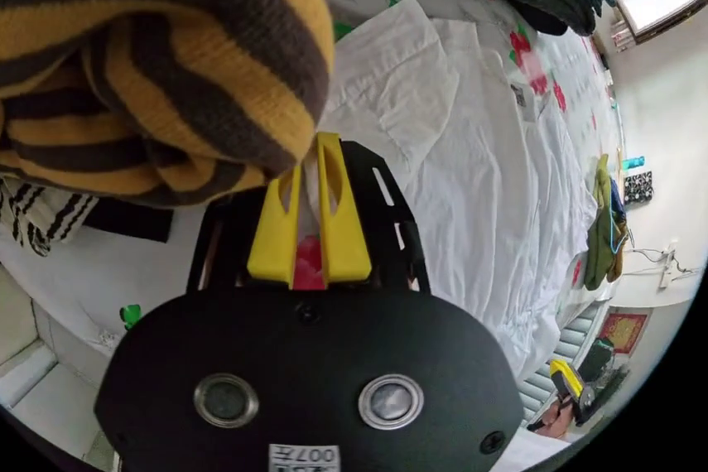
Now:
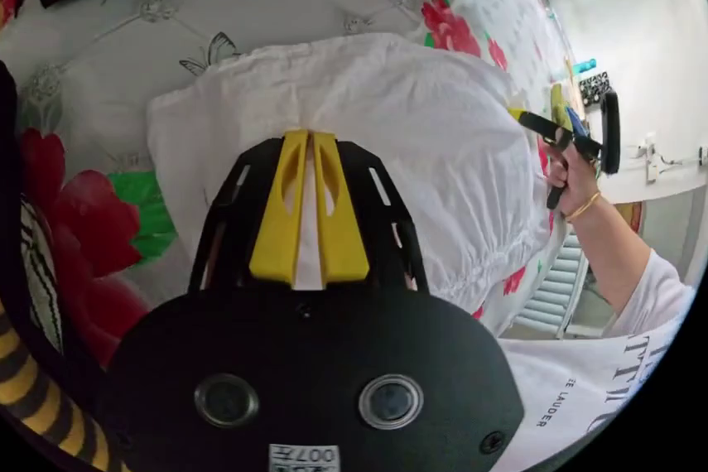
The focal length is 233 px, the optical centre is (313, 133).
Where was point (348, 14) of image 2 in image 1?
[465, 12]
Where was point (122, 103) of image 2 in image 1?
out of view
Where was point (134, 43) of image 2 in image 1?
out of view
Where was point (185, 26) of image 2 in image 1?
out of view
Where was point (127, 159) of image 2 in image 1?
[332, 11]
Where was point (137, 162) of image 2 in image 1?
[338, 16]
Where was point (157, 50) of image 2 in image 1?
out of view
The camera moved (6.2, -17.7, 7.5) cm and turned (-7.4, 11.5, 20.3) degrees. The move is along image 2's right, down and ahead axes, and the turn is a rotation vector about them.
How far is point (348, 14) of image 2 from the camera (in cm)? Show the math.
In image 1: (465, 12)
Lens distortion: too large to triangulate
Depth ≈ 24.7 cm
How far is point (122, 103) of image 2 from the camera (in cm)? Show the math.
In image 1: out of view, so can't triangulate
Depth ≈ 14.7 cm
